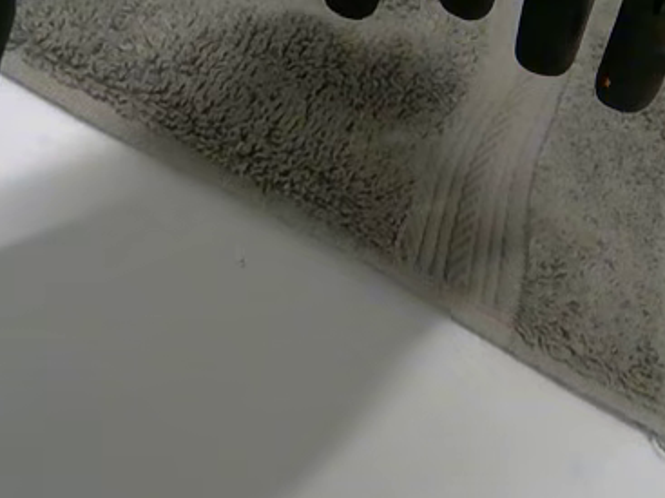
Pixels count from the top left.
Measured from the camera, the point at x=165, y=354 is 14.4 cm away.
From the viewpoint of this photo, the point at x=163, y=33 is 18.9 cm away.
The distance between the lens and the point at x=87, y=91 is 17.0 cm.
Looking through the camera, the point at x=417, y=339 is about 17.6 cm away.
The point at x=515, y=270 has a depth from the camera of 20.4 cm.
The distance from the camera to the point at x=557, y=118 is 25.0 cm.
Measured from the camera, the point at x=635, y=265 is 23.3 cm away.
